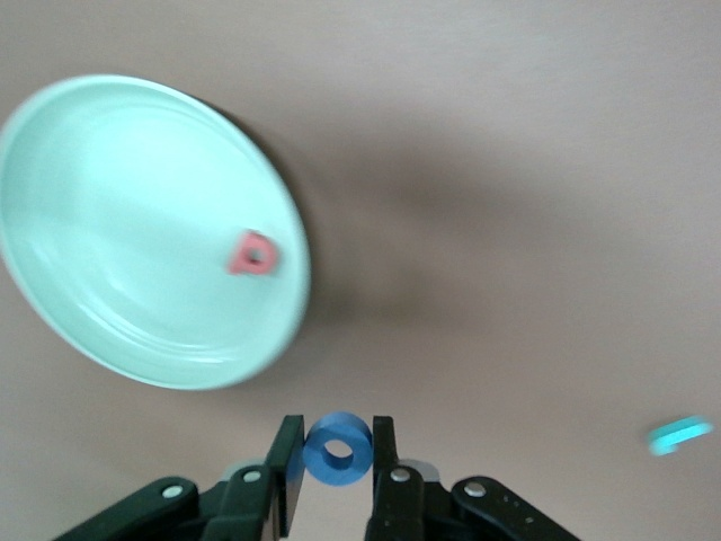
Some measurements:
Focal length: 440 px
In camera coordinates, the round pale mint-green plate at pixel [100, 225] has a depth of 28.5 cm.
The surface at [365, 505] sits 35.9 cm from the camera.
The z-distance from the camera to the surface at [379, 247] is 26.9 cm.
